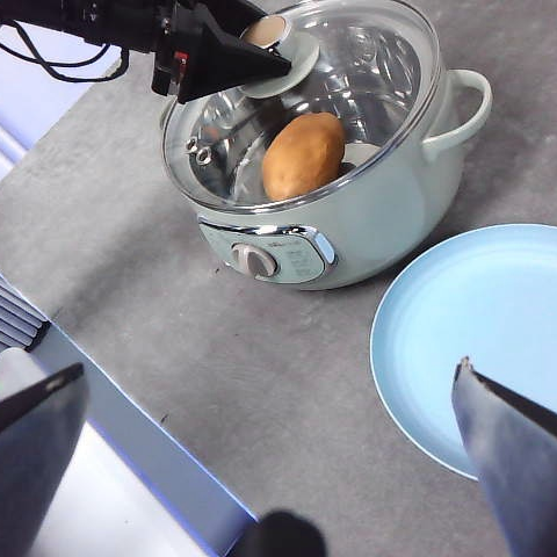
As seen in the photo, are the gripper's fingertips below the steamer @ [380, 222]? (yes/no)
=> yes
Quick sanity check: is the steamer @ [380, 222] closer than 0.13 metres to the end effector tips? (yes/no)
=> no
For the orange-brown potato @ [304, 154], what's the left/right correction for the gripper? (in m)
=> 0.028 metres to the right
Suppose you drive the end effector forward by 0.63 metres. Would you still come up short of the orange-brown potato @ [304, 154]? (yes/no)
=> no
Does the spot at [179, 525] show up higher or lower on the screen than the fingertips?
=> lower
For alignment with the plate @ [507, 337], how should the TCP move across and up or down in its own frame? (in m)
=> 0.177 metres to the right / 0.113 metres down
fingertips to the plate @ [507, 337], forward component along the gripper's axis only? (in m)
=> 0.235 metres
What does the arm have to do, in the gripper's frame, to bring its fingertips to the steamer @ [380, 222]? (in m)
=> 0.083 metres to the right / 0.033 metres down / 0.271 metres forward
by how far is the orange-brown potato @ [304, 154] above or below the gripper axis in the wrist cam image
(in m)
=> 0.009 metres up
